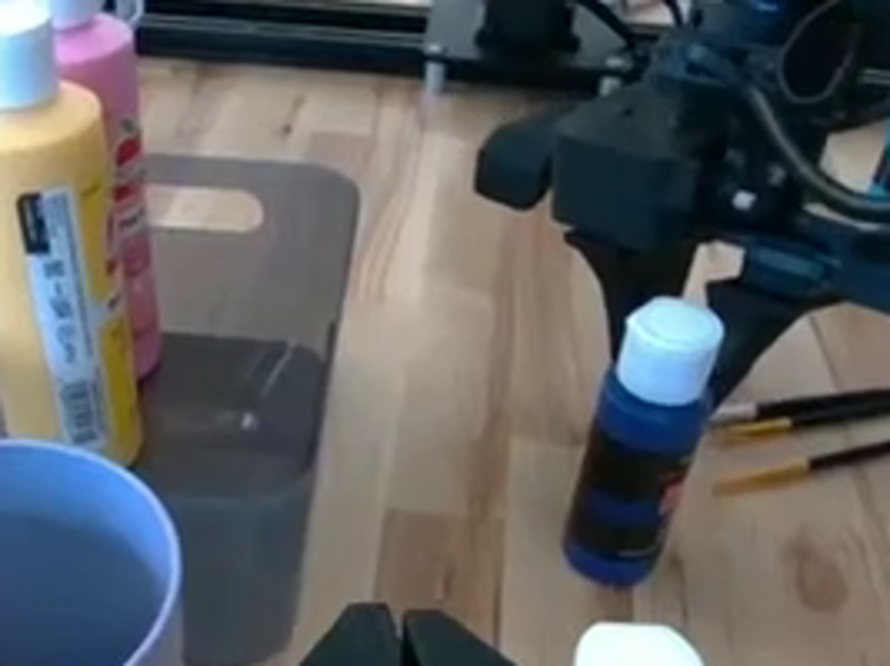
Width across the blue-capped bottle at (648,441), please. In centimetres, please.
That'd be about 3.1 cm.
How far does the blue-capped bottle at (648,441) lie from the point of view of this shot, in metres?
Estimated at 0.332 m.
